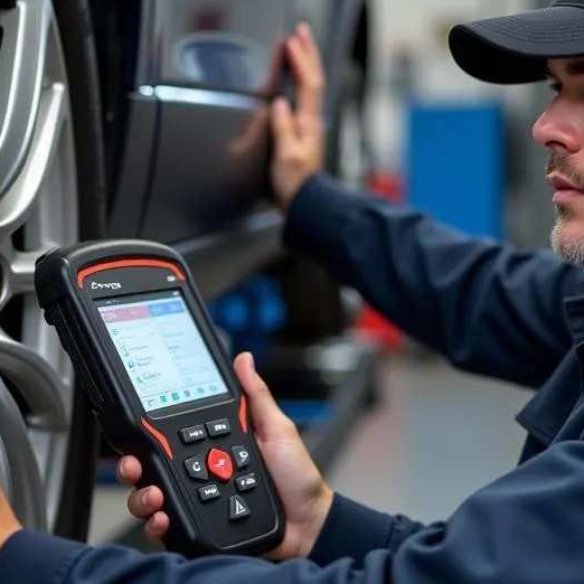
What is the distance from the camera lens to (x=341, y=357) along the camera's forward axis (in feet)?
14.7

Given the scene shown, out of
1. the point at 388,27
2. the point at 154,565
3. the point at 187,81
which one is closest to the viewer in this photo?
the point at 154,565

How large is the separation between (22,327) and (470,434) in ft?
11.5

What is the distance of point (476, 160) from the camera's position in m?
7.75

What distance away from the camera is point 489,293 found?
171 centimetres

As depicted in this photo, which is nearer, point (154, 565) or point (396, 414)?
point (154, 565)

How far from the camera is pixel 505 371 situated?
1.75 meters

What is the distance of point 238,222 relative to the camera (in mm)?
1927

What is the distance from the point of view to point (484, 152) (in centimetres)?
773

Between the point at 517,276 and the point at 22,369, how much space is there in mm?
715

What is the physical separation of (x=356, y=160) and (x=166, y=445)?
2.59 meters

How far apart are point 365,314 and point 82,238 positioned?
20.1 feet

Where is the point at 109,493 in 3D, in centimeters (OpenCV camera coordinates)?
(-48, 53, 360)

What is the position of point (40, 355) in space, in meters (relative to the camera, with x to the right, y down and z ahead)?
(-0.23, 0.06, 1.25)

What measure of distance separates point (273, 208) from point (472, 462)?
7.18 feet

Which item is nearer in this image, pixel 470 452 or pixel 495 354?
pixel 495 354

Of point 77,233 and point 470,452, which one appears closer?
point 77,233

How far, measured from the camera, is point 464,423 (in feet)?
16.1

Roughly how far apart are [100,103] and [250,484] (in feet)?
1.60

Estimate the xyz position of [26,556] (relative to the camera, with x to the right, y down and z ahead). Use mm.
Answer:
(-172, 171, 882)

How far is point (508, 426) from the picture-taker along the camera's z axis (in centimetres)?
481

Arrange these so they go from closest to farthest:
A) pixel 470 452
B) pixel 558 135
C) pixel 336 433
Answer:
1. pixel 558 135
2. pixel 336 433
3. pixel 470 452

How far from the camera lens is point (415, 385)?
6.05 m
